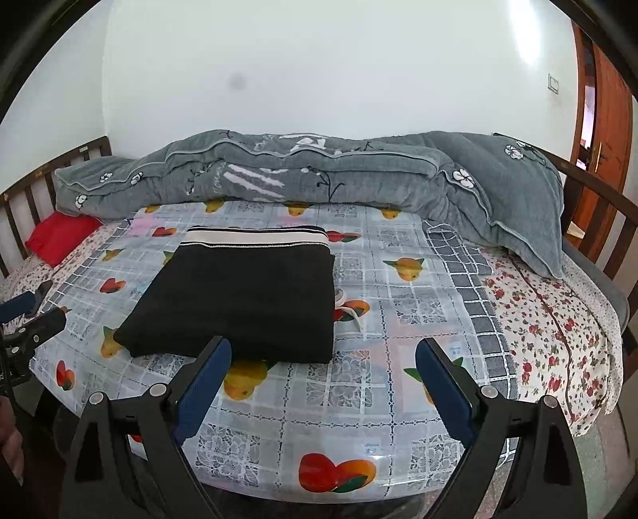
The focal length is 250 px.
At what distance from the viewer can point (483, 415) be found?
5.5cm

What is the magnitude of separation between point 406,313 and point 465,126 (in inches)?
31.52

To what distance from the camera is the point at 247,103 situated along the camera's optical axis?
72.2cm

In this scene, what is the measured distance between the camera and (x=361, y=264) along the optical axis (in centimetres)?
46.5

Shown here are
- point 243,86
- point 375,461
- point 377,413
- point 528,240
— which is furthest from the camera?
point 243,86

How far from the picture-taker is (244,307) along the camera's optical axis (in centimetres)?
31.1

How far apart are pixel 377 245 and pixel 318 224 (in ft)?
0.515

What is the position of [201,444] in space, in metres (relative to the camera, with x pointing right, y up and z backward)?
(-0.140, -0.197, -0.203)

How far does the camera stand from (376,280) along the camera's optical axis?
42.5 centimetres

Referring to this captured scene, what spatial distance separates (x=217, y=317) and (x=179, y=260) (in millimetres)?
183

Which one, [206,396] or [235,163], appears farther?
[235,163]

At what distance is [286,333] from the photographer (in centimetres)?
28.6

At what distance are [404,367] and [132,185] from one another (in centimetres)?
93.2

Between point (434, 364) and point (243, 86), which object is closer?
point (434, 364)

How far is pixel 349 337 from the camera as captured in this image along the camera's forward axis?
320 mm

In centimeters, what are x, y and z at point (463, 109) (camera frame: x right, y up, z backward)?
(51.5, 60.2, -65.4)

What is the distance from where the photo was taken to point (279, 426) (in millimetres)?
230
